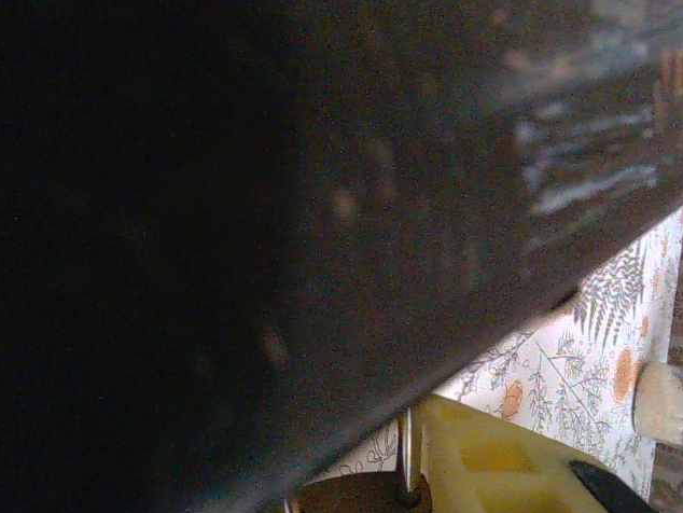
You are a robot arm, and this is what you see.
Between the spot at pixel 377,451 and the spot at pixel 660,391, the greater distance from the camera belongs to the spot at pixel 660,391.
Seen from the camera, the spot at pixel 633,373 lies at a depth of 13.3 inches.
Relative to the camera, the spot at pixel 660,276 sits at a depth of 14.4 inches.
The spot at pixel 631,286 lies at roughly 12.4 inches from the camera.
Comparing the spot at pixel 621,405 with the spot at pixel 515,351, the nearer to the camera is the spot at pixel 515,351.
